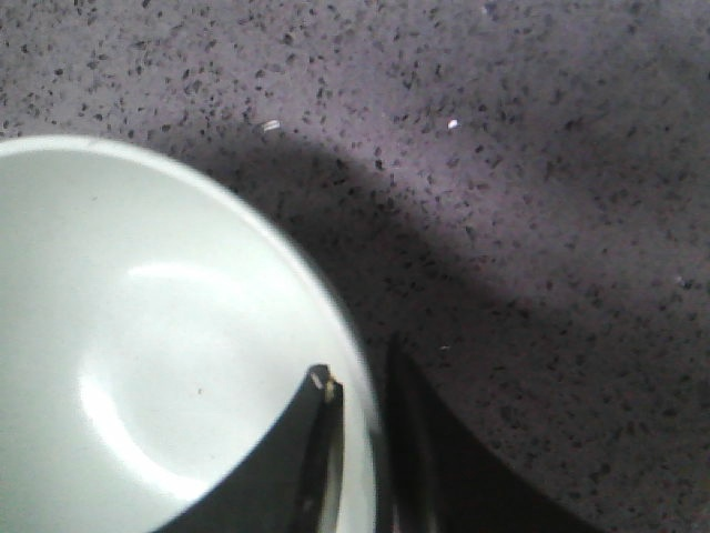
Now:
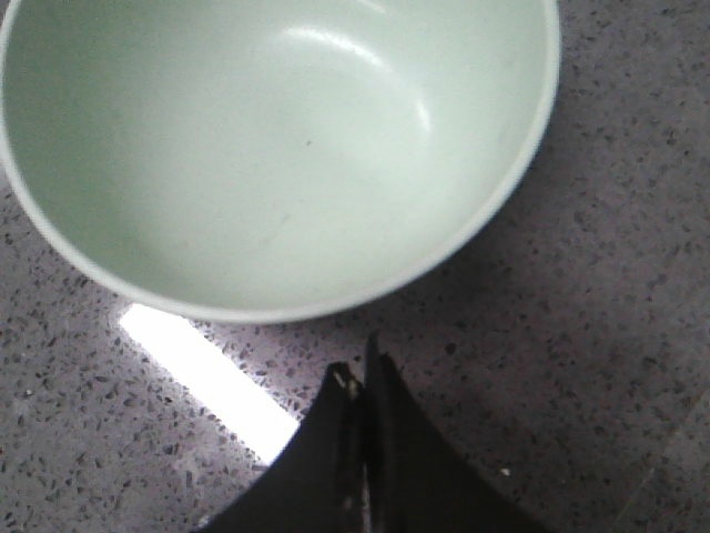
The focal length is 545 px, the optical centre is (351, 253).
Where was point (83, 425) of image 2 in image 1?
out of view
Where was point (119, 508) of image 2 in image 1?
out of view
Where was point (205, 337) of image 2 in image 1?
out of view
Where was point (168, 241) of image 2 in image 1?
out of view
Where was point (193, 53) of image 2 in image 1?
[33, 351]
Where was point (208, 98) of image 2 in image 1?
[70, 385]
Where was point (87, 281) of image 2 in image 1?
out of view
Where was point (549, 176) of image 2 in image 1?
[463, 370]
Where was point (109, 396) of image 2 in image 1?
out of view
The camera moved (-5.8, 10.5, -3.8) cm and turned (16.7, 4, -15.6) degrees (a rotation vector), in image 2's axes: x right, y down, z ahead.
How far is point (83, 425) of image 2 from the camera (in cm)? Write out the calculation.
Match in image 1: out of view, so can't triangulate
Estimated depth ≈ 16.4 cm
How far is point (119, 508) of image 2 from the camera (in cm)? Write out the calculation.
Match in image 1: out of view, so can't triangulate
Estimated depth ≈ 15.7 cm
